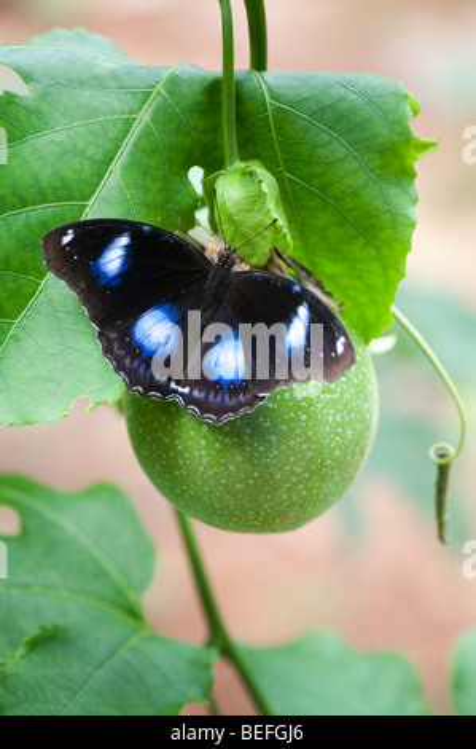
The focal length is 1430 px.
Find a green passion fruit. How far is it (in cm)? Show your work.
Pixel: (261, 453)
Opposite edges: (147, 472), (373, 431)
Size in pixels = sqrt((373 - 147)^2 + (472 - 431)^2) = 230 px
Actual size ≈ 5.2 cm
Distance from the camera = focal length * actual size / size in pixels = 1430 * 5.2 / 230 = 32.3 cm
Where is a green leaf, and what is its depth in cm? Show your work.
Pixel: (339, 177)
Opposite edges: (304, 75), (387, 324)
Size in pixels = sqrt((387 - 304)^2 + (324 - 75)^2) = 262 px
Actual size ≈ 5.9 cm
Distance from the camera = focal length * actual size / size in pixels = 1430 * 5.9 / 262 = 32.2 cm
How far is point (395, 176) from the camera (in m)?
0.32
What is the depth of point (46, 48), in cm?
33.0
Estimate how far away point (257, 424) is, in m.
0.32
